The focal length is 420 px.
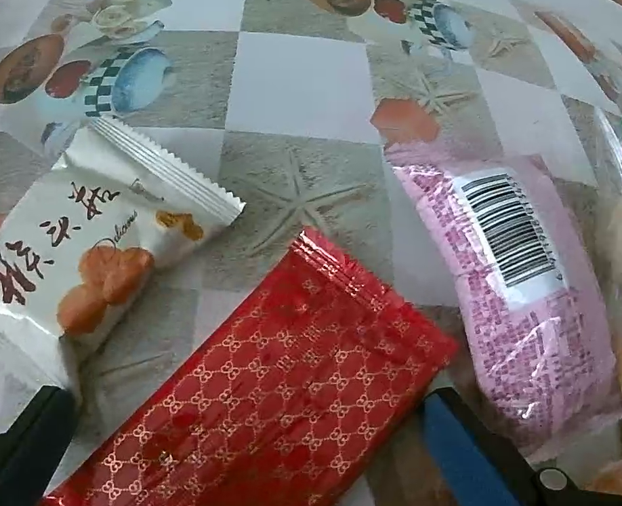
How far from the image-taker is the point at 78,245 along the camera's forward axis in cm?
10.5

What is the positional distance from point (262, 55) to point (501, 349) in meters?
0.15

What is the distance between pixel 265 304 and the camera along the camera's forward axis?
0.11m

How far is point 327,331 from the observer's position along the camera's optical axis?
0.11 m

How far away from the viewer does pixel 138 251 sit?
0.11m

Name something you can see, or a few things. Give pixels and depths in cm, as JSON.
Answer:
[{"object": "red patterned packet", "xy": [246, 416], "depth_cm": 9.8}, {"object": "white biscuit packet", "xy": [85, 254], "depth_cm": 10.4}, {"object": "pink packet", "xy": [517, 294], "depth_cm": 10.0}]

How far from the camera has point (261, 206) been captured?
14.0 centimetres

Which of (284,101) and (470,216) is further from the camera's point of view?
(284,101)

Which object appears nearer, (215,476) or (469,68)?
(215,476)

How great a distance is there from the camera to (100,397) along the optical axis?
0.10 metres

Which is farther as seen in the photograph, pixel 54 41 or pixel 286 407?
pixel 54 41

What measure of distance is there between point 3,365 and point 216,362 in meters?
0.07

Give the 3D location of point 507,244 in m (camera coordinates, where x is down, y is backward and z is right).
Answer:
(-0.003, -0.102, 0.052)

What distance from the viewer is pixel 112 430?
0.10m

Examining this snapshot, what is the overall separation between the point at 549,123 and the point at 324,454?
0.19m

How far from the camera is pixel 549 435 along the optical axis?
9.2cm

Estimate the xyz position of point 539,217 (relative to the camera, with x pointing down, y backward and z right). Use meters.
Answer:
(-0.011, -0.106, 0.065)

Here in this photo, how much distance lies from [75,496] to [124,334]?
0.05 metres
